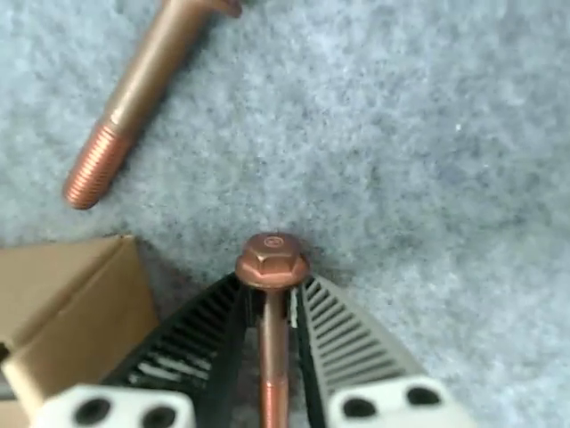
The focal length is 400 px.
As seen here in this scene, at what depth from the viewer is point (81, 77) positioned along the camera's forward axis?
0.101 m

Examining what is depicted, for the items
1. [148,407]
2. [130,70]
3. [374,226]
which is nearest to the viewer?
[148,407]

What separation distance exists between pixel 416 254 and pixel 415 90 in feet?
0.150

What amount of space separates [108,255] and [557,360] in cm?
14.0

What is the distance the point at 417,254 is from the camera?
0.116 meters

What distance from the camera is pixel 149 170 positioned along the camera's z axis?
11.0 centimetres

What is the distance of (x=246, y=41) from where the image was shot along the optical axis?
95 millimetres

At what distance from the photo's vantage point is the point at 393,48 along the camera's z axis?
9.4 cm

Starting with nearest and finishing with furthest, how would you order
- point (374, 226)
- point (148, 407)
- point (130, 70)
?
point (148, 407), point (130, 70), point (374, 226)

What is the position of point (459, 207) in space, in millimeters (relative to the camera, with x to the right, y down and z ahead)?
(47, -2, 109)

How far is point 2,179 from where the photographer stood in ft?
0.374

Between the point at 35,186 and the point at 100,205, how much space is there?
1.9 centimetres

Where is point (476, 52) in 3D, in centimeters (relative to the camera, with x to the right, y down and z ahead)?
(4.4, -3.7, 9.3)

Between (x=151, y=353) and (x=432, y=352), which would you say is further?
(x=432, y=352)

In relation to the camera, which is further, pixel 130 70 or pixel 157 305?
pixel 157 305

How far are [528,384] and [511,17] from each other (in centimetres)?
11.3

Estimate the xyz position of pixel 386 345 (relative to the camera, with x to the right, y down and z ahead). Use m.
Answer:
(0.022, 0.029, 0.090)

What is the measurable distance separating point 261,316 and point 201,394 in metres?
0.039

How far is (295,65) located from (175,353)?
2.84 inches

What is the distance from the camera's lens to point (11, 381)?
0.074 m

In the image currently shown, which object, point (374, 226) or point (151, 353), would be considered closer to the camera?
point (151, 353)

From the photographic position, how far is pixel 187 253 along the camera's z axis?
120 mm

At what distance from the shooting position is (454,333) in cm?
12.6
